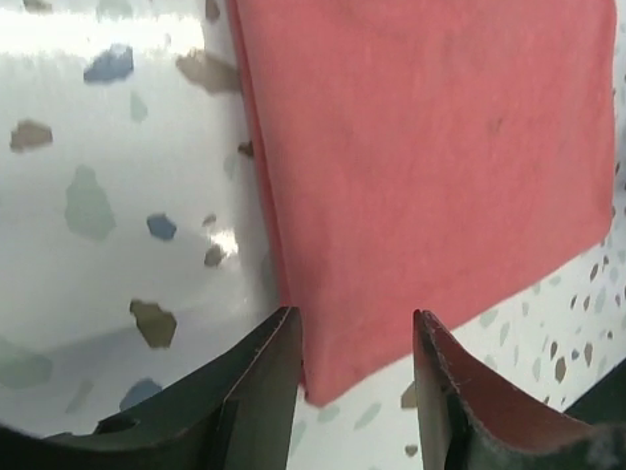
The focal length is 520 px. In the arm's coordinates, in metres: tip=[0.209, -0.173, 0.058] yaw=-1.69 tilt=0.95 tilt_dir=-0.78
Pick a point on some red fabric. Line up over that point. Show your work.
Red fabric: at (426, 48)
Spot straight below the gripper: (274, 285)
Gap right in the image ≈ 0.066 m
Gap up in the image ≈ 0.088 m
Image right, in the arm's axes = (cos(yaw), sin(yaw)) = (cos(-1.69), sin(-1.69)) = (-0.119, -0.993)
Image up, in the arm's axes = (-sin(yaw), cos(yaw)) = (0.993, -0.119)
Move = gap right * image right + gap up * image up = 0.066 * (-0.119, -0.993) + 0.088 * (0.993, -0.119) = (0.080, -0.076) m
Goal = tip + move = (0.209, -0.173) + (0.080, -0.076) = (0.289, -0.249) m
Distance to move = sqrt(0.080^2 + (-0.076)^2) = 0.110 m
Lined up already (within 0.02 m)? 0.110 >= 0.02, so no
